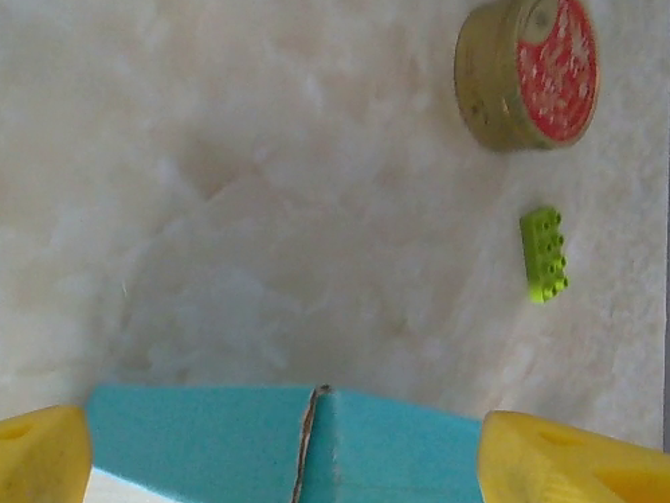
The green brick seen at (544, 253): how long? 2.5 in
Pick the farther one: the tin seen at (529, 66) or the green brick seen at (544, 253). the green brick
